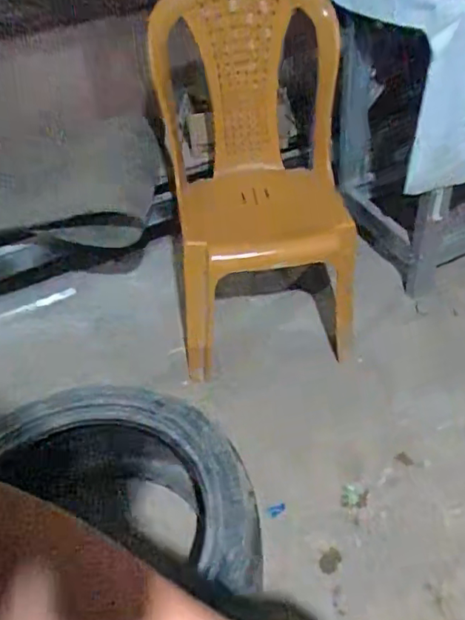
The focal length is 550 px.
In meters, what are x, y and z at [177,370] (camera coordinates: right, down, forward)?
(-0.163, 0.177, 1.652)

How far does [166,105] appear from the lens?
147.6 centimetres

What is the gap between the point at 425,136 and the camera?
1.29 m

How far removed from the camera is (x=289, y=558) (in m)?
1.15

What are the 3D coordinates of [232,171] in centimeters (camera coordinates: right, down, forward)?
(-0.1, -36.9, 146.1)

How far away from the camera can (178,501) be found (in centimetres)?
124.6

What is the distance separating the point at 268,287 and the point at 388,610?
0.89 m

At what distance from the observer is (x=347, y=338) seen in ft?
5.56

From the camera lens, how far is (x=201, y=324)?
150.8 cm

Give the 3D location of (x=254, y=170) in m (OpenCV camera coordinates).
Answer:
(0.054, -0.346, 1.362)

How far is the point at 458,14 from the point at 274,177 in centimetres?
51.3

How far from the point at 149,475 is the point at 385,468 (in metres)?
0.52

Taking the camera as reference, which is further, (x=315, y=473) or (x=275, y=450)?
(x=275, y=450)

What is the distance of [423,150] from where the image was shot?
1318 millimetres

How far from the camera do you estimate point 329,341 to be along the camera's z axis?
5.116 ft

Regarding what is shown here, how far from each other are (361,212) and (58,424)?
0.94 m

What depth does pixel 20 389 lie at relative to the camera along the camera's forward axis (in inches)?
70.29

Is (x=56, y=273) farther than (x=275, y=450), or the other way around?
(x=56, y=273)

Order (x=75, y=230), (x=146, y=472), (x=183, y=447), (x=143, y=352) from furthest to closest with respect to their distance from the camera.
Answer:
(x=143, y=352) > (x=75, y=230) > (x=146, y=472) > (x=183, y=447)

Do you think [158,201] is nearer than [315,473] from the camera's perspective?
No

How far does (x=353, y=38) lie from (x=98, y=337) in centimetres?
109.0

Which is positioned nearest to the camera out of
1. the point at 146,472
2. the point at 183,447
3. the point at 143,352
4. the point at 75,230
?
the point at 183,447

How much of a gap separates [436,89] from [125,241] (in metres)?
0.84
